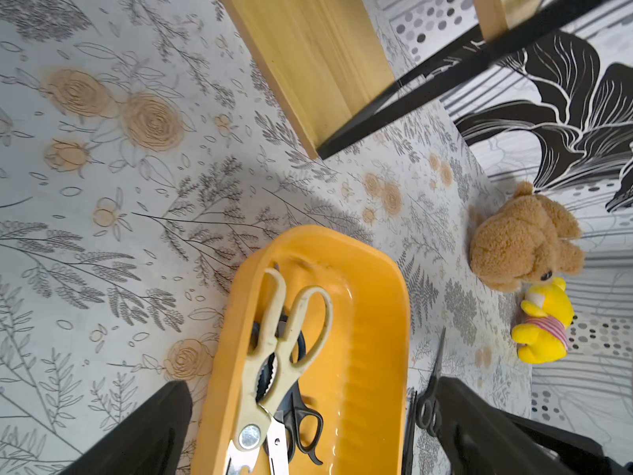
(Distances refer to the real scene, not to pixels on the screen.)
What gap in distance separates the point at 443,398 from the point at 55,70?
0.25 metres

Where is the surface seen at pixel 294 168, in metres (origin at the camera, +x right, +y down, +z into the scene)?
(-0.022, -0.064, 0.264)

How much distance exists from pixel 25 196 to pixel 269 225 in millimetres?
154

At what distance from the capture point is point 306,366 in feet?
0.69

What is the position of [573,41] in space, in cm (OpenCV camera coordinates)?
(35.7, -25.6, 38.6)

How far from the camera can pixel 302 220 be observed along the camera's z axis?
0.866ft

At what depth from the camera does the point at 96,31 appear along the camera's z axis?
17.1 centimetres

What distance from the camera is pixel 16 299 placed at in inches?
5.40

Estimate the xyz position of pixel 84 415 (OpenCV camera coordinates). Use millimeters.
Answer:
(-134, 96, 150)

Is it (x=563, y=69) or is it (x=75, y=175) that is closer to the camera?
(x=75, y=175)

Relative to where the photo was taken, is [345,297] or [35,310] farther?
[345,297]

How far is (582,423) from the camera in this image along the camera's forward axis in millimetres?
629

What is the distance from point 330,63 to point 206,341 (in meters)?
0.29

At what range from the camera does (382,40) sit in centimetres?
38.3

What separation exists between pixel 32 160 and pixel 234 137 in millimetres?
127

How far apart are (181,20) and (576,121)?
609mm

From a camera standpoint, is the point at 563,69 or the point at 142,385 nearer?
the point at 142,385

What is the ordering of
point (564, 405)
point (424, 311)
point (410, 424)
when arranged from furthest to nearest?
point (564, 405), point (424, 311), point (410, 424)

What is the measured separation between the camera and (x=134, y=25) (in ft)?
0.61

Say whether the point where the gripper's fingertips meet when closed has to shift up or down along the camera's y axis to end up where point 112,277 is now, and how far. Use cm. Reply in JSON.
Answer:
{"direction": "up", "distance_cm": 2.7}

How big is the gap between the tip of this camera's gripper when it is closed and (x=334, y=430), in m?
0.20

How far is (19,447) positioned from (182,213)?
0.14m

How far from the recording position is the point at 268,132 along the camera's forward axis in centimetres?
24.8

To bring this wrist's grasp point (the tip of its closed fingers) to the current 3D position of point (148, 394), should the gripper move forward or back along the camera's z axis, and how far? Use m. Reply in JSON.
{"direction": "forward", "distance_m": 0.075}

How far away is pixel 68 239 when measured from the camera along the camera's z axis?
0.500 feet

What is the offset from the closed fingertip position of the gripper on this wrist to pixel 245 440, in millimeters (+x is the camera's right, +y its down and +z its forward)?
(-46, 82, 89)

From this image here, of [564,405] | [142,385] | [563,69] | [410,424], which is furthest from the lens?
[564,405]
